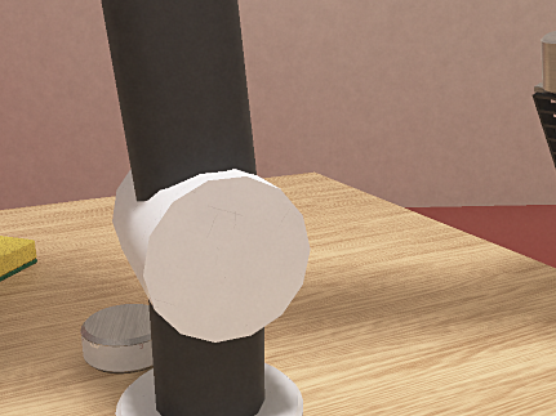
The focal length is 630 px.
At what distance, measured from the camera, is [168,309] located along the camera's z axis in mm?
378

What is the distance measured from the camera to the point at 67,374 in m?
0.57

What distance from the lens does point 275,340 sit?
634mm

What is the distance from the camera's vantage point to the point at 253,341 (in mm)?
436

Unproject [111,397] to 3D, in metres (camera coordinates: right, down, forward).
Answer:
(-0.144, 0.164, 0.534)

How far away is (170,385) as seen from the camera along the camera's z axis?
43.2 cm

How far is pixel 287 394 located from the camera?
1.571 feet

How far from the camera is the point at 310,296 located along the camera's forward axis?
0.74 metres

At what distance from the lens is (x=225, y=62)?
37.6cm
